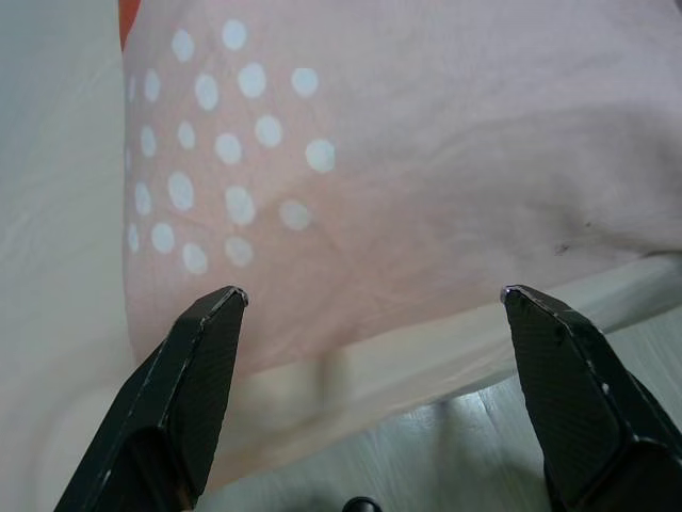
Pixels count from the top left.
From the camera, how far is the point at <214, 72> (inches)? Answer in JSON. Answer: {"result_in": 7.1}
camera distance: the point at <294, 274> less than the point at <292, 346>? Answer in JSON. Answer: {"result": true}
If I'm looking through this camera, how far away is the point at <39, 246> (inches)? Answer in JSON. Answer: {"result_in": 12.3}
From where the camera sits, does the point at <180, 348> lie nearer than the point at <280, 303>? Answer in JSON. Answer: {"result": true}
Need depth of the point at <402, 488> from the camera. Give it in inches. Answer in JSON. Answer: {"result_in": 26.9}
